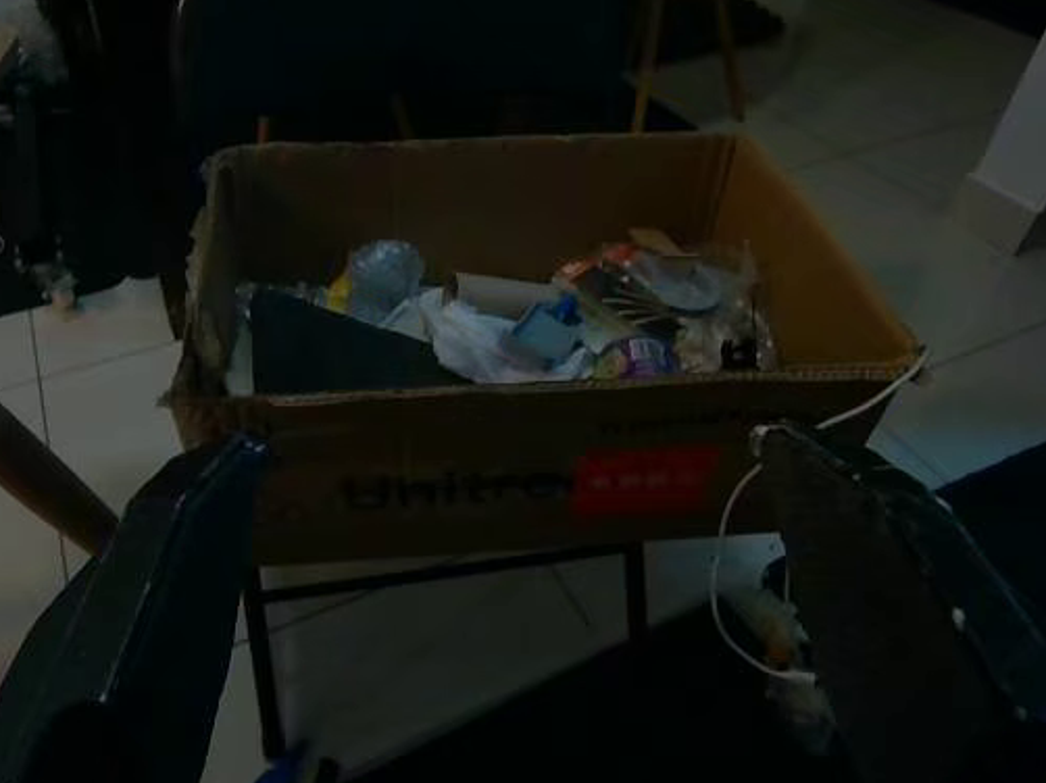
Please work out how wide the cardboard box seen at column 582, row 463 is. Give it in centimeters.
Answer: I'd say 46.4 cm.
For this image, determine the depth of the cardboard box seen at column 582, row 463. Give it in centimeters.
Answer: 54.3 cm or so.
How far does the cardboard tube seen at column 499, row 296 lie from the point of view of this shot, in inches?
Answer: Depth: 28.3 in.
